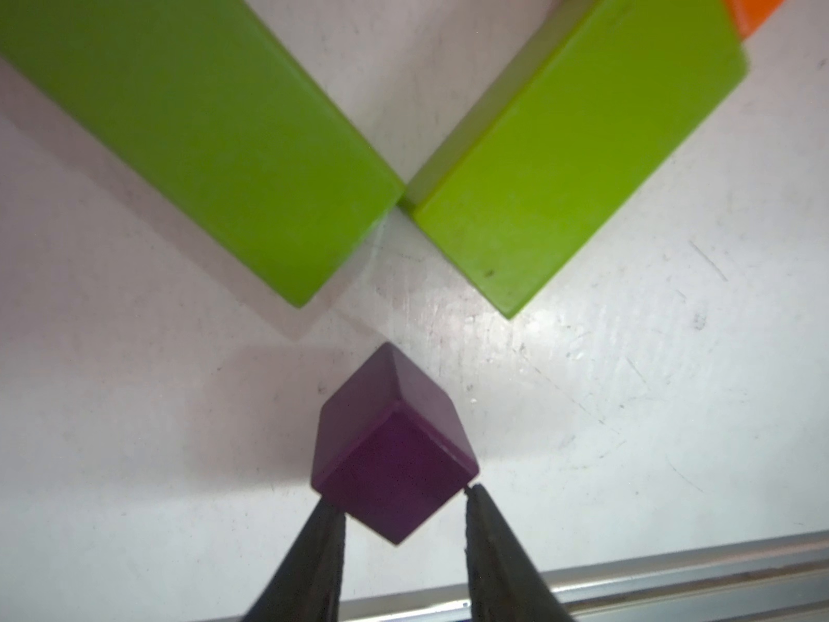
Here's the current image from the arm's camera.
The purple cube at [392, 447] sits 27 millimeters from the gripper's fingertips.
